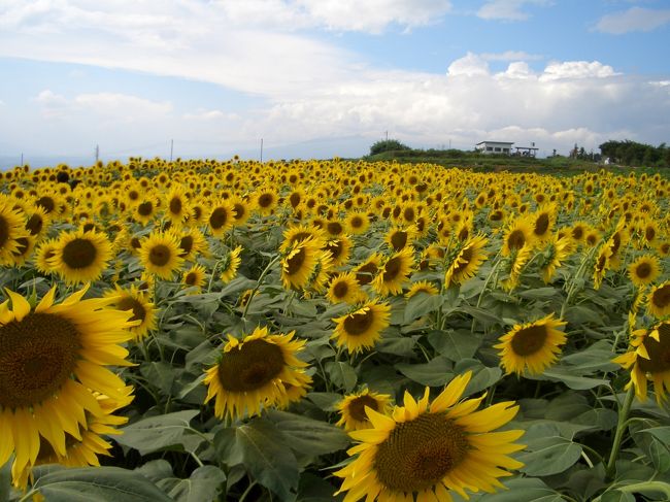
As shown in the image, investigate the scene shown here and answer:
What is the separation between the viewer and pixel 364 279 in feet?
12.4

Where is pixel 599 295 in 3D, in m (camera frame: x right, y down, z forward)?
(1.89, 0.32, 4.01)

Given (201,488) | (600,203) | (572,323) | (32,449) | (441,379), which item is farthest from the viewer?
(600,203)

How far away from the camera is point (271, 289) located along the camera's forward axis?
331cm

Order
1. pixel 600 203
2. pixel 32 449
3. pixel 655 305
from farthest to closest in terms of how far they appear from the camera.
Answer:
pixel 600 203 > pixel 655 305 > pixel 32 449

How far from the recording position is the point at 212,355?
2076 mm

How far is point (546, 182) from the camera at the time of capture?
39.0 feet

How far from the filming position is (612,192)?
9.09 meters

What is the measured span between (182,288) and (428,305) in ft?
6.21

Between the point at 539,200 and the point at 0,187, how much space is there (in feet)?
34.5

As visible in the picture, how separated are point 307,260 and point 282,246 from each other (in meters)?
0.16

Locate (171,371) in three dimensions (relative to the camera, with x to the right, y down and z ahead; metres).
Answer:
(-0.78, 0.57, 2.66)

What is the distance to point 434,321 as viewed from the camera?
10.8 ft

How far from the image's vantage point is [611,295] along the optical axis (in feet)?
13.1

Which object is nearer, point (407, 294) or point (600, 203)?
point (407, 294)

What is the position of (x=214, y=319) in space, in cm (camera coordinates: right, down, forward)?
(-69, 39, 324)

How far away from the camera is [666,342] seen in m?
1.79

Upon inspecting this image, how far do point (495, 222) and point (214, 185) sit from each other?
5.20 meters

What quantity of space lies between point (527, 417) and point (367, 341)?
0.81 metres

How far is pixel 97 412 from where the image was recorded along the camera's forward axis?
1251 mm

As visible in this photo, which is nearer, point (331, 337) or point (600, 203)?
point (331, 337)

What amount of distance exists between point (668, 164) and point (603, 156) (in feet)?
49.3

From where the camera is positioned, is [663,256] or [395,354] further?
[663,256]
